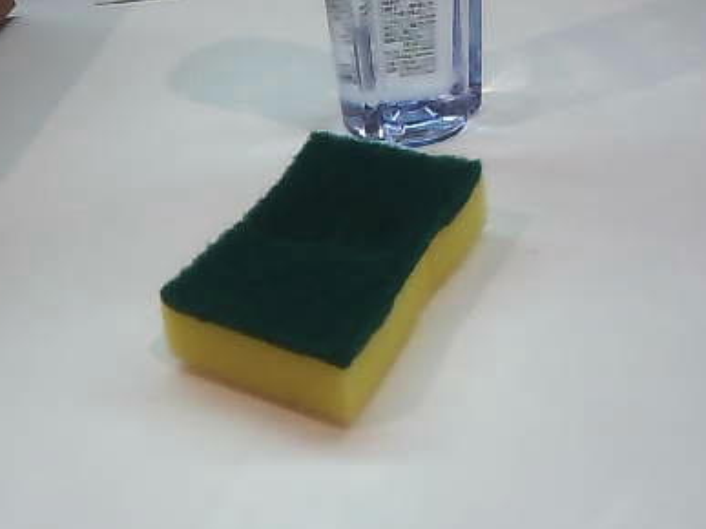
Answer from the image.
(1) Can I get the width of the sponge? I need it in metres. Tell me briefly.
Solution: 0.070 m wide.
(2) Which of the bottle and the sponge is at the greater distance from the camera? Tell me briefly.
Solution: The bottle, by depth.
